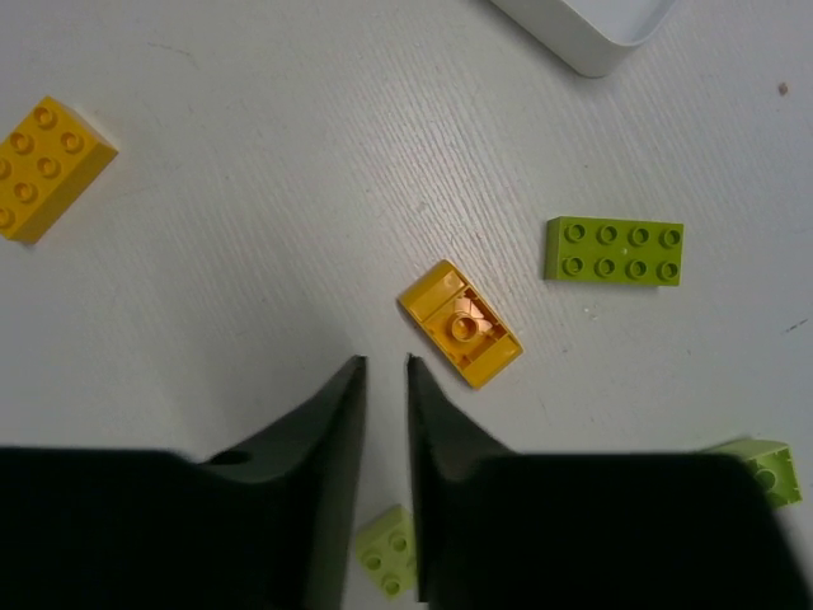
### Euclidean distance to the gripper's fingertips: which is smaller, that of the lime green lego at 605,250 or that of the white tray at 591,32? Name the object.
lime green lego

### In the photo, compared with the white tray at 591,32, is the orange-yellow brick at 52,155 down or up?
down

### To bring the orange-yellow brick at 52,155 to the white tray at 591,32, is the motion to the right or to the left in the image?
right

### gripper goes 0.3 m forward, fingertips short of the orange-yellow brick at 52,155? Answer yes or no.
No

